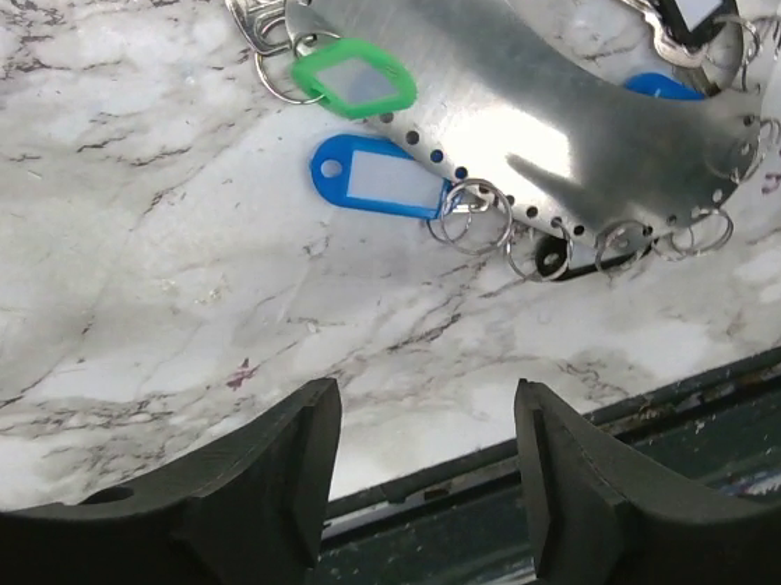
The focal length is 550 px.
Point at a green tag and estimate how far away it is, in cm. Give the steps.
Location: (361, 83)
Opposite edges: (314, 52), (401, 110)
Span in pixels = sqrt((401 - 314)**2 + (110 - 52)**2) = 105 px
Real span ~ 2.8 cm
Distance from the camera = focal length * real span / span in pixels = 550 * 2.8 / 105 = 14.7 cm
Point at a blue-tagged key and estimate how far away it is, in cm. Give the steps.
Location: (358, 171)
Opposite edges: (310, 165), (449, 186)
Span in pixels = sqrt((449 - 310)**2 + (186 - 165)**2) = 141 px
Real span ~ 4.5 cm
Distance from the camera = focal length * real span / span in pixels = 550 * 4.5 / 141 = 17.6 cm
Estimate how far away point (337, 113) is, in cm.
16.3
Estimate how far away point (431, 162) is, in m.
0.17
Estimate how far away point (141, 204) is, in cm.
16.4
